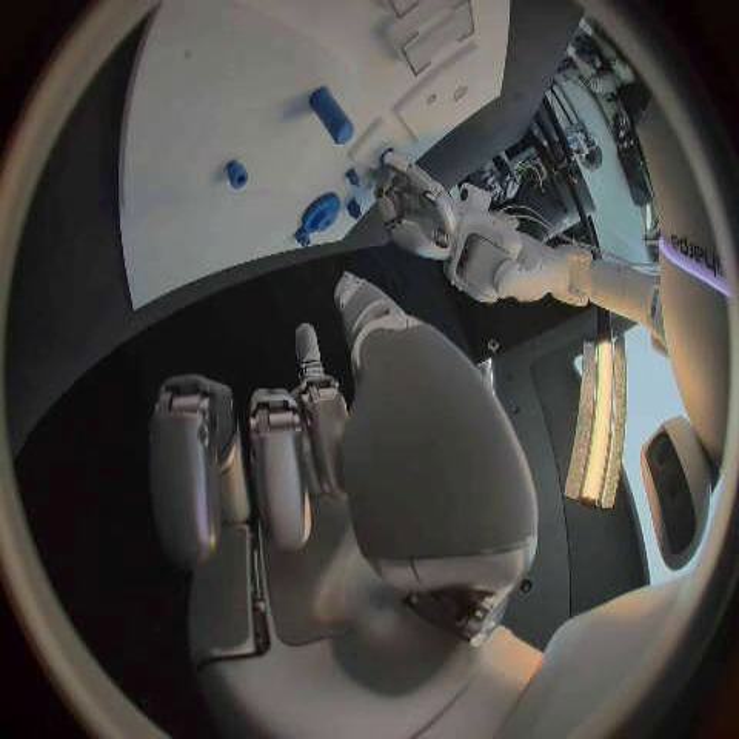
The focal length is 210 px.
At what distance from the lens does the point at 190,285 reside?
0.19 meters

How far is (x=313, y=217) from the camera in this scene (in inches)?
10.04

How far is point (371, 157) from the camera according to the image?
0.21 meters

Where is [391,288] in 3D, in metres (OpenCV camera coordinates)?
(0.194, -0.450, 1.399)

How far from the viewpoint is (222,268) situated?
214 mm

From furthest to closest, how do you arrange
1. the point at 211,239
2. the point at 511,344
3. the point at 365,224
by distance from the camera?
the point at 511,344, the point at 365,224, the point at 211,239

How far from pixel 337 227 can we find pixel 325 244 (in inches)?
2.01

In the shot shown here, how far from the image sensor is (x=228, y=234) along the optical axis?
0.571ft

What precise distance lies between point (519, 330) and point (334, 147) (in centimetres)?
268.3

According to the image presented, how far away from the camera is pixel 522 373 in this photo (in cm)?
183.7

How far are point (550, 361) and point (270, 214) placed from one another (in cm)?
249.3

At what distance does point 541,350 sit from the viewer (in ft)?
5.91

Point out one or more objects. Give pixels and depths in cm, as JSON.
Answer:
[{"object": "gear", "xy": [319, 213], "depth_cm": 25.2}]

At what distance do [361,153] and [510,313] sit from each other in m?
2.62

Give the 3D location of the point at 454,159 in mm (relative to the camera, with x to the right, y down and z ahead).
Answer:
(205, -380, 351)

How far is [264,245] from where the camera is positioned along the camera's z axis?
0.807 feet

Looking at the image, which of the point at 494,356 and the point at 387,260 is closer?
the point at 387,260

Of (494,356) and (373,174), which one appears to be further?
(494,356)
